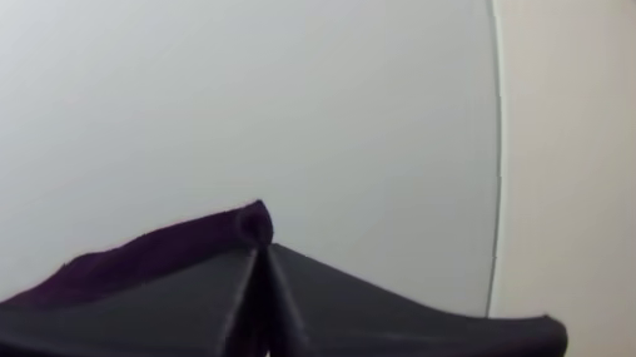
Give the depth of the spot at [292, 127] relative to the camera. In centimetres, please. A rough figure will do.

58

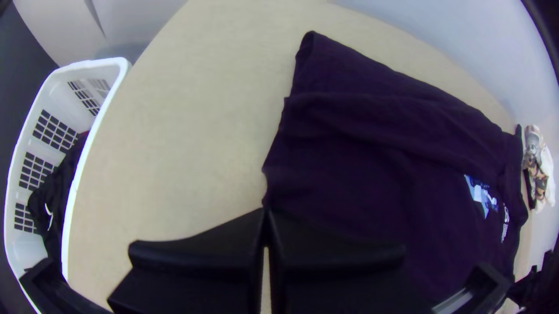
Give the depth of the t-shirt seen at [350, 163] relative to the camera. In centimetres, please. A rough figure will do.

18

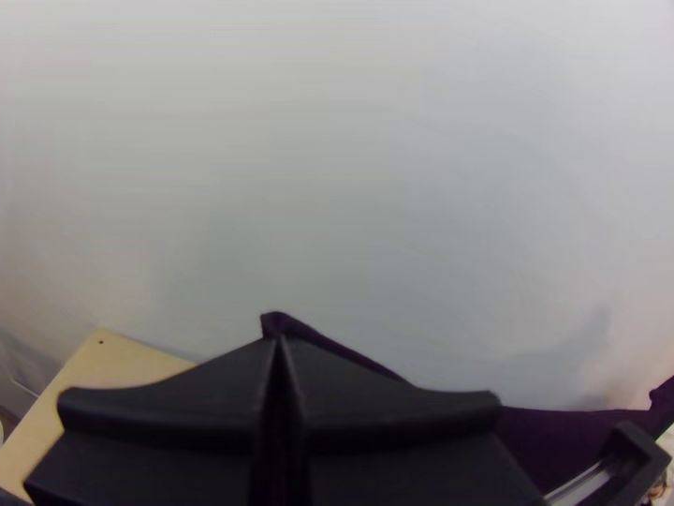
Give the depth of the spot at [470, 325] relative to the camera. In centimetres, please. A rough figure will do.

42

